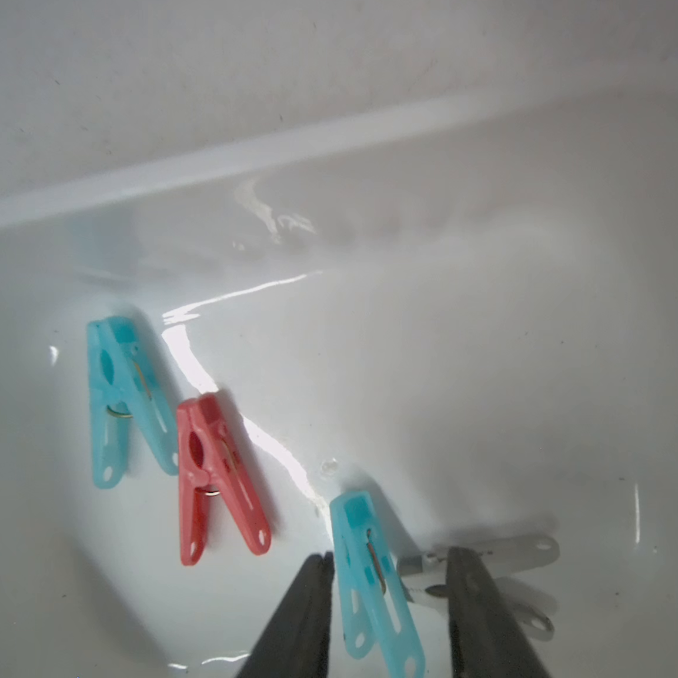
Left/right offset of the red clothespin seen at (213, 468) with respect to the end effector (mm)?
Left: 54 millimetres
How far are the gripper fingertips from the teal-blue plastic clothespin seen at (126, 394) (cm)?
9.9 centimetres
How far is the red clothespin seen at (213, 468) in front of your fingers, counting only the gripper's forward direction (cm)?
4.0 centimetres
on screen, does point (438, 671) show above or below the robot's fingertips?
Below
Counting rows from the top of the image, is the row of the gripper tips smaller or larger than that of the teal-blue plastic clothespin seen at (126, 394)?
Larger
